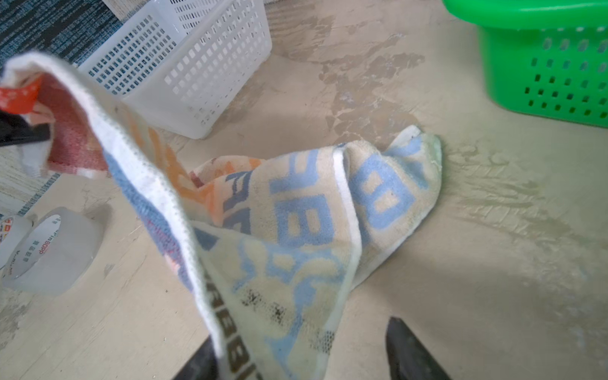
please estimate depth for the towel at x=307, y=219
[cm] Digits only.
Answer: 17.7
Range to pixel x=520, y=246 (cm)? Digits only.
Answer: 15.2
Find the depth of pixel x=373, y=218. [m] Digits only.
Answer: 0.175
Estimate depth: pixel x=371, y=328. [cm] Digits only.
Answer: 16.4
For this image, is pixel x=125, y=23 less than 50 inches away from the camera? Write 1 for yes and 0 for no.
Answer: 1
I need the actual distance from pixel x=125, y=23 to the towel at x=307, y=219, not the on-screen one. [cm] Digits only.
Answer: 57.6
